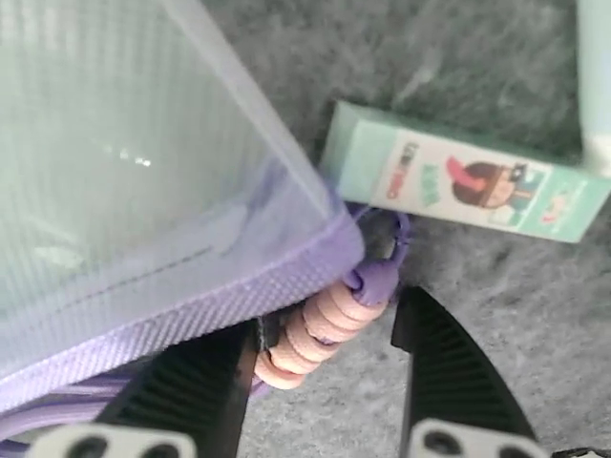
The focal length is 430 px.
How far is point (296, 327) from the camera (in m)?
0.119
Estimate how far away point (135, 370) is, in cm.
12.6
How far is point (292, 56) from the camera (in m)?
0.085
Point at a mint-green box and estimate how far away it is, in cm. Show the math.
Pixel: (389, 161)
Endpoints: (454, 221), (476, 135)
Size in pixels = sqrt((476 - 454)^2 + (221 - 135)^2) = 89 px
Real size ≈ 1.9 cm
Distance from the camera = focal length * real size / size in pixels = 430 * 1.9 / 89 = 9.2 cm
